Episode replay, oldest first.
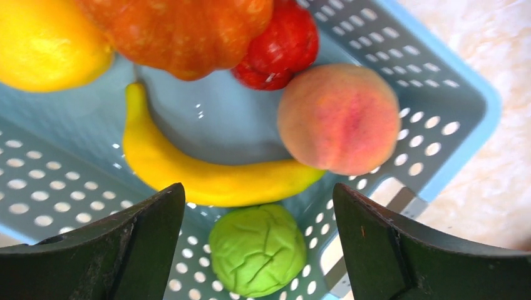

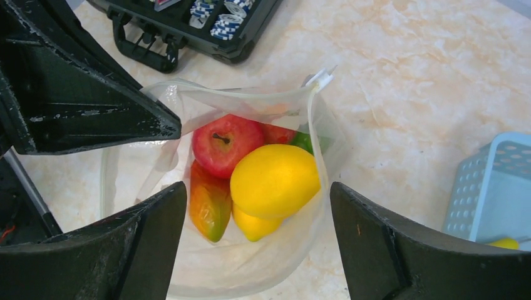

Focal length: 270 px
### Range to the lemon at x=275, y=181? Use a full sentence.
The lemon at x=275, y=181 lies at roughly 216 mm from the camera.

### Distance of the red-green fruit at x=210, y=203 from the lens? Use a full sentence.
The depth of the red-green fruit at x=210, y=203 is 262 mm.

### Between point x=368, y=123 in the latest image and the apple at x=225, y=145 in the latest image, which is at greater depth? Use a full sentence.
Ranking point x=368, y=123 in the latest image and the apple at x=225, y=145 in the latest image by depth, the farther comes out as point x=368, y=123 in the latest image.

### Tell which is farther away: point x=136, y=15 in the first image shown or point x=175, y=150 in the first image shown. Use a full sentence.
Between point x=175, y=150 in the first image shown and point x=136, y=15 in the first image shown, the one that lies farther from the camera is point x=175, y=150 in the first image shown.

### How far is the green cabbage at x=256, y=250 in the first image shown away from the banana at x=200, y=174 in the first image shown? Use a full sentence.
Measured in 3D, the distance from the green cabbage at x=256, y=250 in the first image shown to the banana at x=200, y=174 in the first image shown is 65 mm.

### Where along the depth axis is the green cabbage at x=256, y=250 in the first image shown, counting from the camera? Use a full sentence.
From where the picture was taken, the green cabbage at x=256, y=250 in the first image shown is about 177 mm away.

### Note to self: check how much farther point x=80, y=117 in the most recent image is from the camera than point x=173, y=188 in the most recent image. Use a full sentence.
Relative to point x=173, y=188 in the most recent image, point x=80, y=117 in the most recent image is further back by 28 mm.

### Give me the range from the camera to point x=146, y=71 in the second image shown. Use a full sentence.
Point x=146, y=71 in the second image shown sits 460 mm from the camera.

